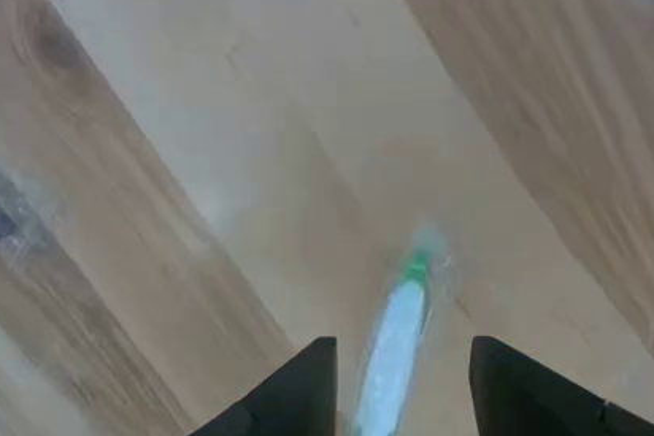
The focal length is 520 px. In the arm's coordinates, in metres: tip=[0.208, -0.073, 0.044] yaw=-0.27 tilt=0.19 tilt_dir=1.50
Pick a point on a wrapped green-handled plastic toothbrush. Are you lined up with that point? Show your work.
Wrapped green-handled plastic toothbrush: pixel (386, 374)
Going straight down, the gripper lands at: (404, 299)
Gap right in the picture: about -0.006 m
Gap up in the picture: about -0.024 m
Picture right, in the arm's axes = (cos(yaw), sin(yaw)) = (cos(-0.27), sin(-0.27)) = (0.964, -0.267)
Picture up, in the arm's axes = (-sin(yaw), cos(yaw)) = (0.267, 0.964)
Move = gap right * picture right + gap up * picture up = -0.006 * (0.964, -0.267) + (-0.024) * (0.267, 0.964) = (-0.012, -0.022) m
New position = tip + move = (0.208, -0.073) + (-0.012, -0.022) = (0.196, -0.095) m
Length of the move = sqrt((-0.012)^2 + (-0.022)^2) = 0.025 m
Lined up (within 0.02 m)? 0.025 >= 0.02, so no
